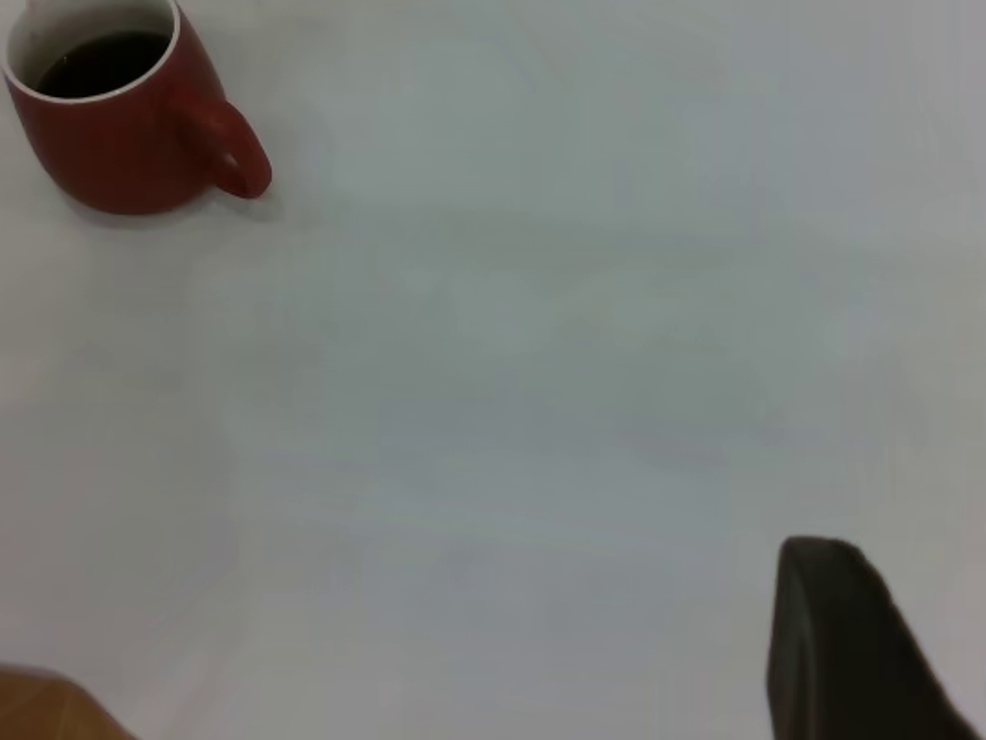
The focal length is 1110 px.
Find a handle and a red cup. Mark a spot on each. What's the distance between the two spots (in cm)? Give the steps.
Handle: pixel (241, 169), depth ≈ 55.0 cm
Red cup: pixel (142, 147), depth ≈ 53.0 cm
Gap in the image plane ≈ 4.3 cm
Depth gap = 55.0 - 53.0 = 2.0 cm
Total distance = sqrt(gap in the image plane^2 + depth gap^2) = sqrt(4.3^2 + 2.0^2) = 4.7 cm
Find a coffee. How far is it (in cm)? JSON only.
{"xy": [111, 61], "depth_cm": 56.0}
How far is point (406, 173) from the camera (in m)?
0.59
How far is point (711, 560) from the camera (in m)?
0.50
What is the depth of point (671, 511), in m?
0.51
